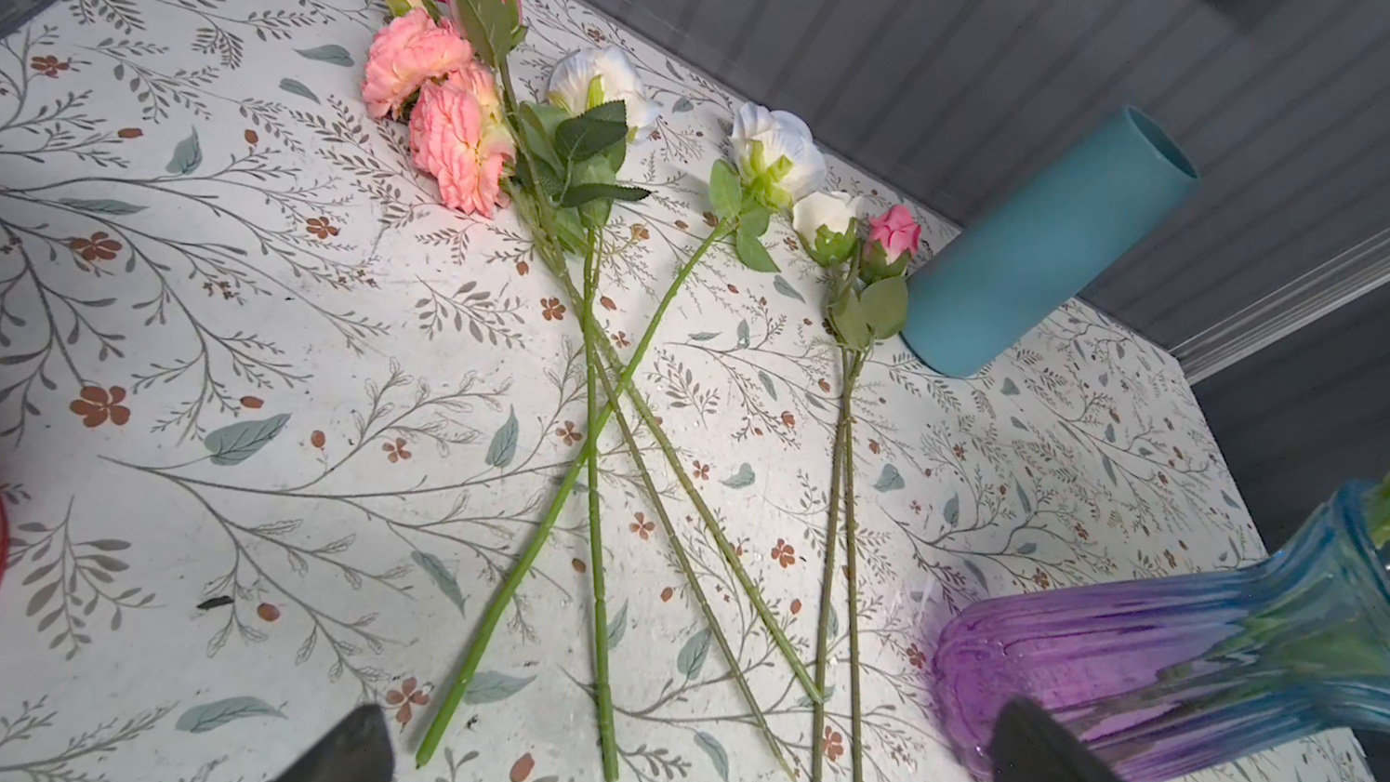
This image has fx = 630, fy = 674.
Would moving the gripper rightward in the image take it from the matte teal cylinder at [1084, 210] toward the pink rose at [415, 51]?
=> no
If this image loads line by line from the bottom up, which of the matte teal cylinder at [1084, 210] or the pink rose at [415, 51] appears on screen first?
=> the matte teal cylinder
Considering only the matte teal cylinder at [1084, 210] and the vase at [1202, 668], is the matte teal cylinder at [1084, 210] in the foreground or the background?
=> the background
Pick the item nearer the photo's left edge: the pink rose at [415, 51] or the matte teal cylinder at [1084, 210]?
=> the pink rose
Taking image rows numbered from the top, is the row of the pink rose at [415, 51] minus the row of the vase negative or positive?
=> negative
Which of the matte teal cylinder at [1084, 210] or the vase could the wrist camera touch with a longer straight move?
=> the matte teal cylinder
